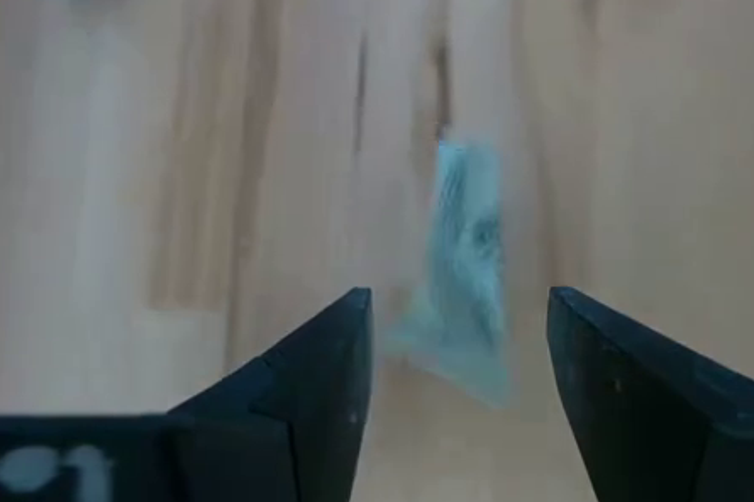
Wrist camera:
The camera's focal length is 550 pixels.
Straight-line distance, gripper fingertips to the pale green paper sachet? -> Distance is 0.012 m.
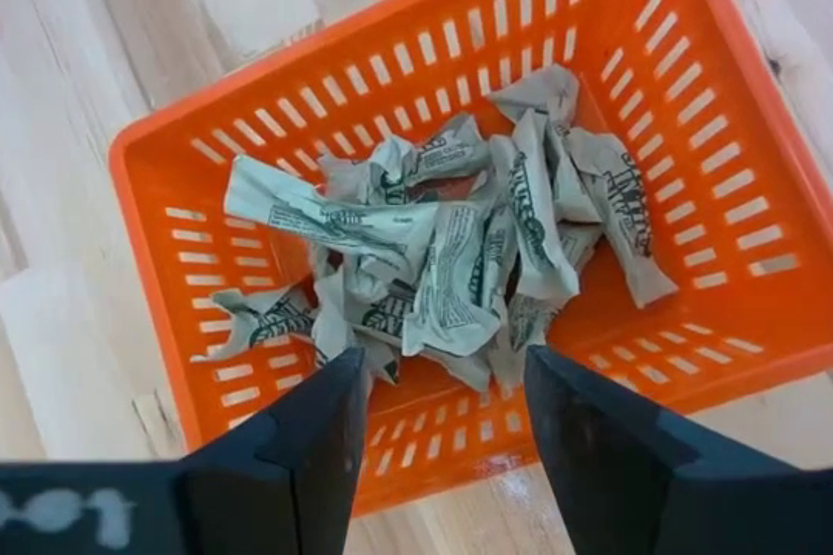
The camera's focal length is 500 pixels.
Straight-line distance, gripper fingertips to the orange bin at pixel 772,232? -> Distance is 0.080 m.
